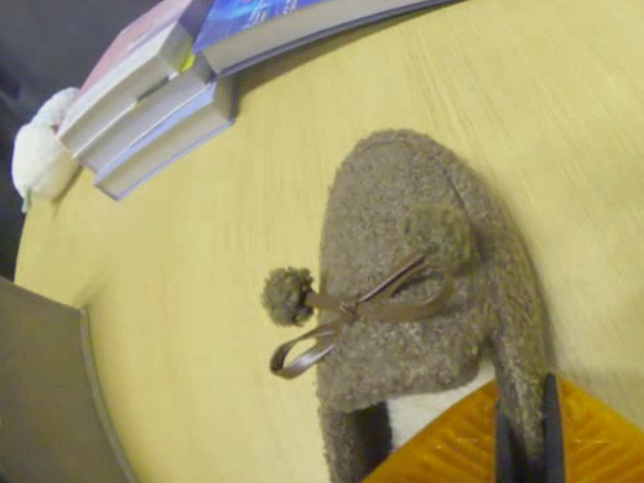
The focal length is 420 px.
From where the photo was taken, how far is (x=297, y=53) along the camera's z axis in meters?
0.393

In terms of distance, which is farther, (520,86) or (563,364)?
(520,86)

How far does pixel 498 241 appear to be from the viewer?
15.0 centimetres

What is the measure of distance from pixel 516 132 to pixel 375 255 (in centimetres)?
13.2

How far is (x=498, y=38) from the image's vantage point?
0.880ft

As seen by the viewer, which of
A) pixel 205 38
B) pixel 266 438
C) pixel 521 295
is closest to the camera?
pixel 521 295

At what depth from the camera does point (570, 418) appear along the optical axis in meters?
0.100

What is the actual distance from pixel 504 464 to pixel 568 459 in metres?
0.017

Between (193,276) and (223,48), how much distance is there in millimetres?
216

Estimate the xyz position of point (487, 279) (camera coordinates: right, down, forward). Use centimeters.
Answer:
(5.9, 1.6, 14.3)

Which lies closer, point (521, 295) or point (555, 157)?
point (521, 295)

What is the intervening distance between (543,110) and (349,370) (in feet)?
0.657

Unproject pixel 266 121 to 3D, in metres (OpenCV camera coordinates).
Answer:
(-0.055, -0.112, 0.353)

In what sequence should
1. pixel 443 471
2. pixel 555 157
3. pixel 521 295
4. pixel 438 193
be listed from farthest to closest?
pixel 555 157 → pixel 438 193 → pixel 521 295 → pixel 443 471

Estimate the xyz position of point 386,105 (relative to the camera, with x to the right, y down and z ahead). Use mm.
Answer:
(40, -109, 286)

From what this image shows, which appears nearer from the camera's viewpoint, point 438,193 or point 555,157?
point 438,193

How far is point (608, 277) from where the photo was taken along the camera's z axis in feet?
0.522

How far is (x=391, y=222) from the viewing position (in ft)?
0.547

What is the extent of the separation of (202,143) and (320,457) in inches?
12.49

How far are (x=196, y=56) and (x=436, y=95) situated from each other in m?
0.231

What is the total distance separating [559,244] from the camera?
0.588ft

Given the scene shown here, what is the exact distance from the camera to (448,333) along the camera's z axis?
137 mm

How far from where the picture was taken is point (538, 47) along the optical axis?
0.803ft
